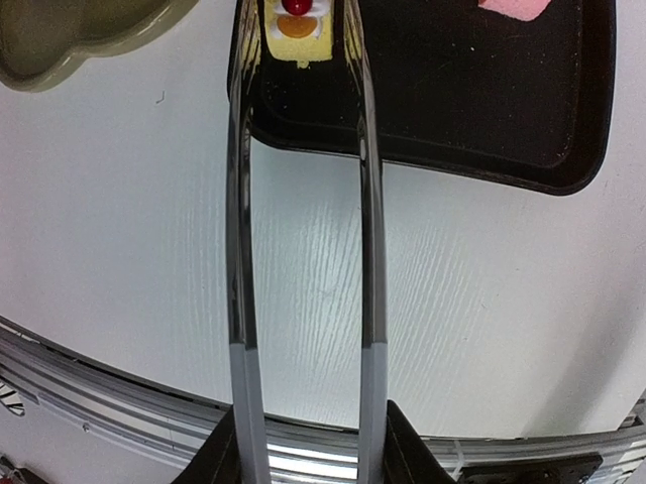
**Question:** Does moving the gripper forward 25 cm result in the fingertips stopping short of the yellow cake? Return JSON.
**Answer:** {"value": false}

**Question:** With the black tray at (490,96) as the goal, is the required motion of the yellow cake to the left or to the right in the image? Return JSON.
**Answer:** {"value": "right"}

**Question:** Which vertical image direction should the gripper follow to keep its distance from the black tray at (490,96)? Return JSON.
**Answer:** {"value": "down"}

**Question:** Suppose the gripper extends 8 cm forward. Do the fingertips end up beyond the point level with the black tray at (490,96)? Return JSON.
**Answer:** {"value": false}

